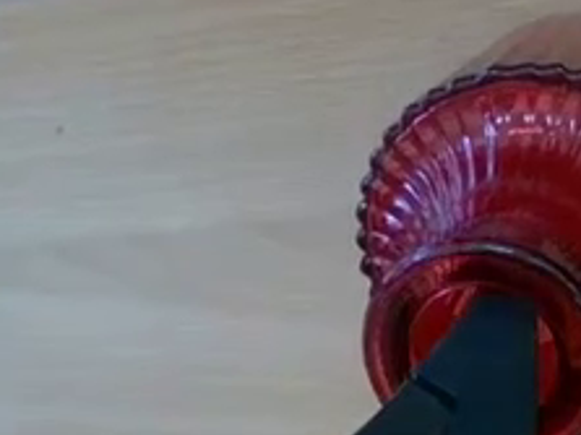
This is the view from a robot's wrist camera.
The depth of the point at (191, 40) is 25.0 cm.
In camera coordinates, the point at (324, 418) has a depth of 25.6 cm.
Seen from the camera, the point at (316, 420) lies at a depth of 25.7 cm.
